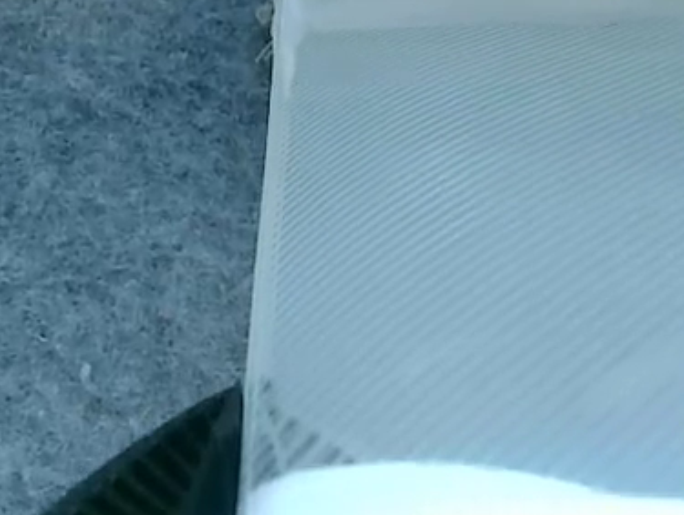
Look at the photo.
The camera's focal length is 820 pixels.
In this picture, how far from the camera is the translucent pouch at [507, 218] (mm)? 227 mm.
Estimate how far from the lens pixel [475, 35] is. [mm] 245 mm.
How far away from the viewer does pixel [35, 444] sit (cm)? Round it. 23 cm.
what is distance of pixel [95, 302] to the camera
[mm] 235 mm.
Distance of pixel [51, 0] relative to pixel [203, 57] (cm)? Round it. 5 cm.
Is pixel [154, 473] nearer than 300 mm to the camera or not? Yes.
